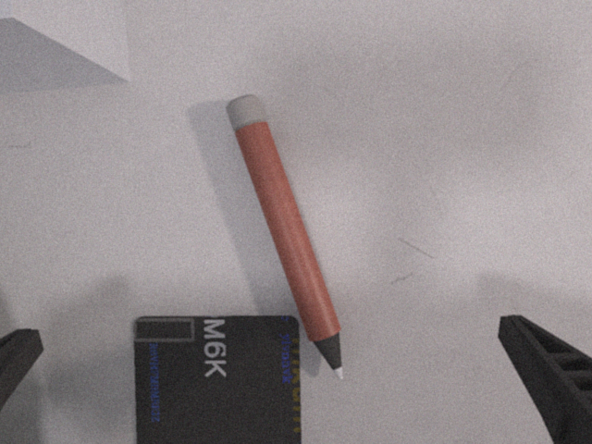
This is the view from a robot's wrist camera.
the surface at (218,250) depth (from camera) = 17.1 cm
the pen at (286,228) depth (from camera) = 15.7 cm
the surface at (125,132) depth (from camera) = 17.3 cm
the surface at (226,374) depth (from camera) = 17.1 cm
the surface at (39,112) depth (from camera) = 17.7 cm
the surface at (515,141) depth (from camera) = 15.9 cm
